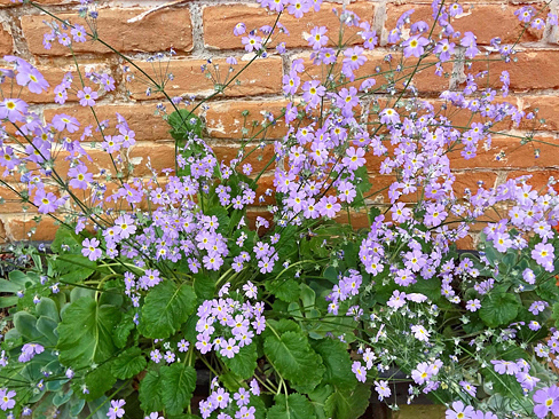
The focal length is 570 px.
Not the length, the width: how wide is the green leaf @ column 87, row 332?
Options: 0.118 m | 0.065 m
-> 0.065 m
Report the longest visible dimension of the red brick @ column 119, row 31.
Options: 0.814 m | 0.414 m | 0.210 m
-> 0.210 m
